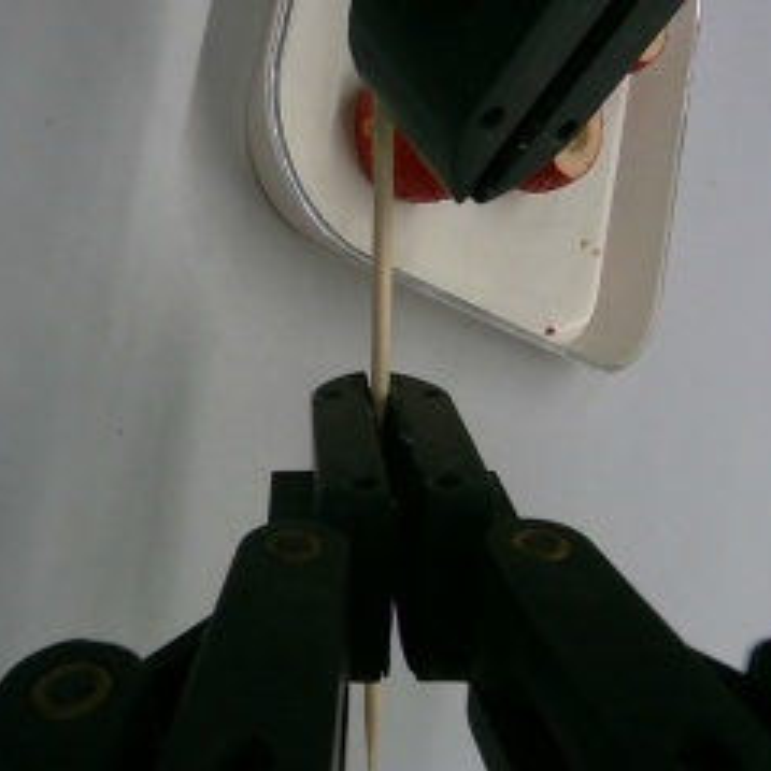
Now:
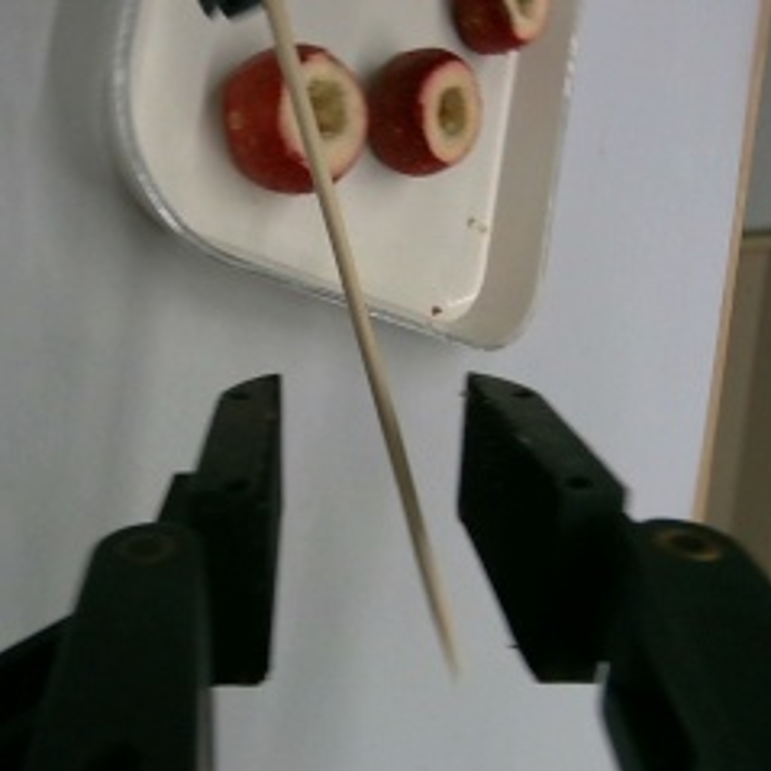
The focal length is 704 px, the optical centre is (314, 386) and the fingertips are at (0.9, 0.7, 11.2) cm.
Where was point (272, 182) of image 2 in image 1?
[402, 188]
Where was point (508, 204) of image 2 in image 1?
[621, 227]
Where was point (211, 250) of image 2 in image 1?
[346, 246]
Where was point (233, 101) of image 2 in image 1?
[366, 111]
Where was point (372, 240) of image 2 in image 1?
[489, 257]
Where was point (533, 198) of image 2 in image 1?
[649, 219]
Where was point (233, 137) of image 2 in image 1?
[364, 145]
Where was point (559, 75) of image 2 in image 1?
[677, 100]
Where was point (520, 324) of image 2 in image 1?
[638, 346]
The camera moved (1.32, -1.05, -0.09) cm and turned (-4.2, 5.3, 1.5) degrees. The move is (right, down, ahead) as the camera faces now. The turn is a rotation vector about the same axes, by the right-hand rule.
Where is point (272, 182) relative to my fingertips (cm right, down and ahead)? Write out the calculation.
In image 1: (402, 188)
Lens distortion: small
Corrected for the turn = (402, 188) rotated by (4.2, -5.3, -1.5) degrees = (332, 131)
Parallax in x = 332 - 272 = 60 px
Pixels from centre = 332 - 314 = 18 px
Depth = (focal length * move right - pixels from centre * move ahead) / parallax = (704 * 1.32 - 18 * (-0.09)) / 60 = (929.28 - (-1.62)) / 60 = 930.9 / 60 = 15.5 cm
Right of the camera = (x - centre x) * depth / focal length = (272 - 314) * 15.5 / 704 = -0.9 cm
Down from the camera = (y - centre y) * depth / focal length = (182 - 386) * 15.5 / 704 = -4.5 cm
From the fingertips = (right, down, depth) - fingertips = (-0.9, -4.5, 15.5) - (0.9, 0.7, 11.2) = (-1.8, -5.2, 4.3) cm
Would closing now pinch that exact spot? no
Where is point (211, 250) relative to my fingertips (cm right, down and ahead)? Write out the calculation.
In image 1: (346, 246)
Lens distortion: small
Corrected for the turn = (346, 246) rotated by (4.2, -5.3, -1.5) degrees = (276, 191)
Parallax in x = 276 - 211 = 65 px
Pixels from centre = 276 - 314 = -38 px
Depth = (focal length * move right - pixels from centre * move ahead) / parallax = (704 * 1.32 - (-38) * (-0.09)) / 65 = (929.28 - 3.42) / 65 = 925.86 / 65 = 14.2 cm
Right of the camera = (x - centre x) * depth / focal length = (211 - 314) * 14.2 / 704 = -2.1 cm
Down from the camera = (y - centre y) * depth / focal length = (250 - 386) * 14.2 / 704 = -2.7 cm
From the fingertips = (right, down, depth) - fingertips = (-2.1, -2.7, 14.2) - (0.9, 0.7, 11.2) = (-3.0, -3.4, 3.0) cm
Would closing now pinch that exact spot? no
